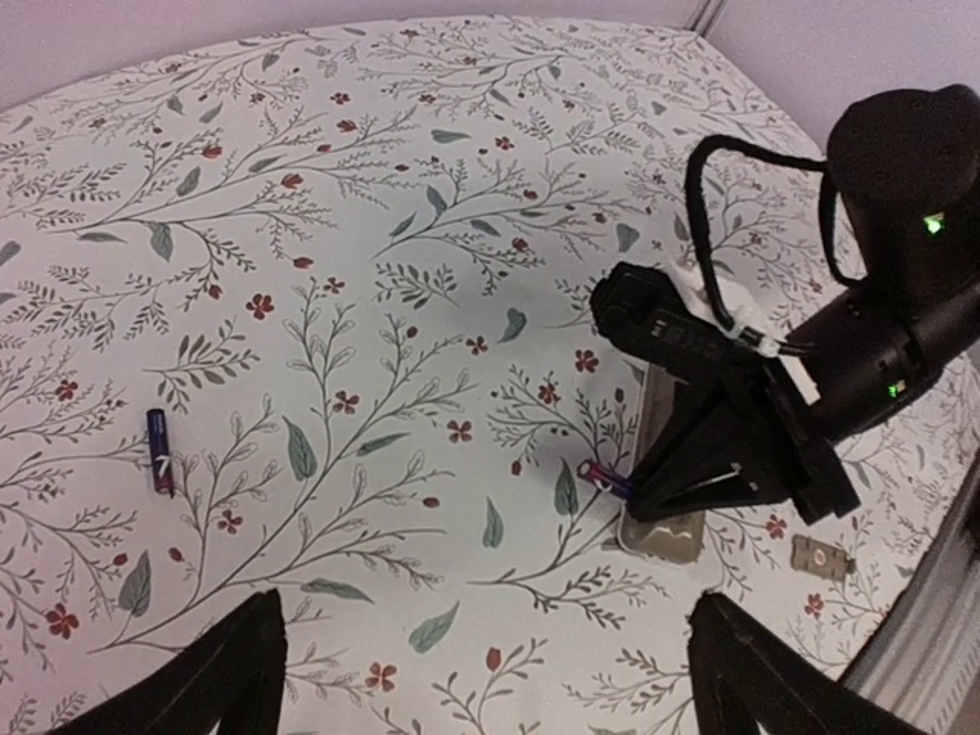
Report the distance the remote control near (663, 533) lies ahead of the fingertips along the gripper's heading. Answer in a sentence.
That'd be 13.4 centimeters.
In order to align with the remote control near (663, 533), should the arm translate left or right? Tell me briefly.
Right for the remote control near (663, 533).
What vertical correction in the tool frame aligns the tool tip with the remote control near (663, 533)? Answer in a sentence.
Move 10.9 centimeters down.
